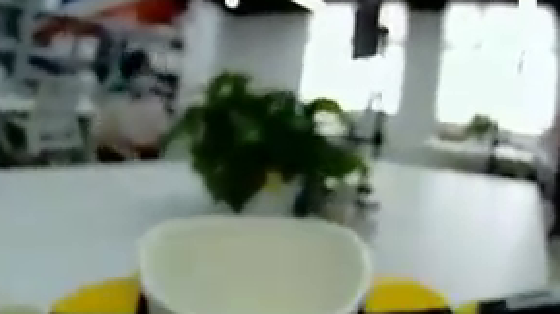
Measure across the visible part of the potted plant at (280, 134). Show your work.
Physical size ~ 27.7 cm
Opposite edges: (212, 197), (319, 99)
Apparent size = sqrt((319 - 212)**2 + (197 - 99)**2) = 145 px
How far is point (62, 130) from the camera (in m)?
2.782
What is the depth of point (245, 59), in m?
7.003
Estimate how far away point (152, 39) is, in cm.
630.6
